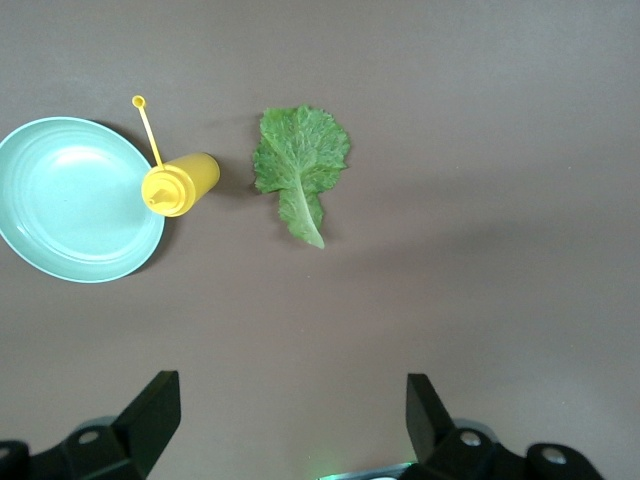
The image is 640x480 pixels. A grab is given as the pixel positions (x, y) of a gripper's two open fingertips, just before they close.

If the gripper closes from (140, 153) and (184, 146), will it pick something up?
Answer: Yes

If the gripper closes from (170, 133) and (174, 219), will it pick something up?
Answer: Yes

